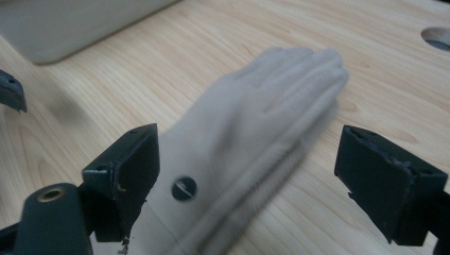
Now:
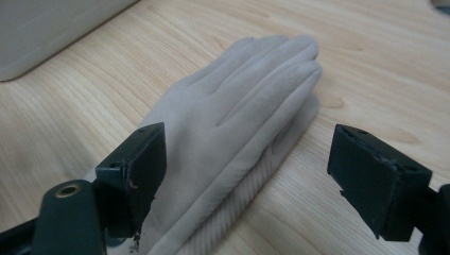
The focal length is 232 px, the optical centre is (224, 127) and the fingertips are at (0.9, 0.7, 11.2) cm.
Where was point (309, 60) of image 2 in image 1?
[337, 66]
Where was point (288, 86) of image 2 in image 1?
[323, 85]
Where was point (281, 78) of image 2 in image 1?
[317, 79]
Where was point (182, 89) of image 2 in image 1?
[230, 82]
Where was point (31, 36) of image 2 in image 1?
[76, 26]
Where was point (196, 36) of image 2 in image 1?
[227, 42]
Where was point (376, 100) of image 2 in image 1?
[382, 107]
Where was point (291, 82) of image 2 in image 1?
[325, 82]
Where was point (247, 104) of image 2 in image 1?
[291, 97]
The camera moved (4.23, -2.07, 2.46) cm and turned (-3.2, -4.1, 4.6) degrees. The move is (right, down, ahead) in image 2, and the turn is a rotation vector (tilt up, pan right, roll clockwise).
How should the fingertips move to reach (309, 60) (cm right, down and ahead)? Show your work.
Match in image 1: (337, 66)
Lens distortion: small
Without the rotation = (337, 66) rotated by (3.2, 4.1, -4.6) degrees = (354, 39)
Shift in x = 354 - 309 = 45 px
Pixels from centre = 354 - 224 = 130 px
Depth = (focal length * move right - pixels from centre * move ahead) / shift = (232 * 4.23 - 130 * 2.46) / 45 = (981.36 - 319.8) / 45 = 661.56 / 45 = 14.7 cm
Right of the camera = (x - centre x) * depth / focal length = (309 - 224) * 14.7 / 232 = 5.4 cm
Down from the camera = (y - centre y) * depth / focal length = (60 - 127) * 14.7 / 232 = -4.2 cm
From the fingertips = (right, down, depth) - fingertips = (5.4, -4.2, 14.7) - (0.9, 0.7, 11.2) = (4.5, -4.9, 3.5) cm
Is that point where the fingertips would close? no
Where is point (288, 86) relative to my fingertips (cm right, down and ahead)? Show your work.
Match in image 1: (323, 85)
Lens distortion: small
Without the rotation = (323, 85) rotated by (3.2, 4.1, -4.6) degrees = (340, 61)
Shift in x = 340 - 288 = 52 px
Pixels from centre = 340 - 224 = 116 px
Depth = (focal length * move right - pixels from centre * move ahead) / shift = (232 * 4.23 - 116 * 2.46) / 52 = (981.36 - 285.36) / 52 = 696 / 52 = 13.4 cm
Right of the camera = (x - centre x) * depth / focal length = (288 - 224) * 13.4 / 232 = 3.7 cm
Down from the camera = (y - centre y) * depth / focal length = (86 - 127) * 13.4 / 232 = -2.4 cm
From the fingertips = (right, down, depth) - fingertips = (3.7, -2.4, 13.4) - (0.9, 0.7, 11.2) = (2.8, -3.1, 2.2) cm
Is that point where the fingertips would close? no
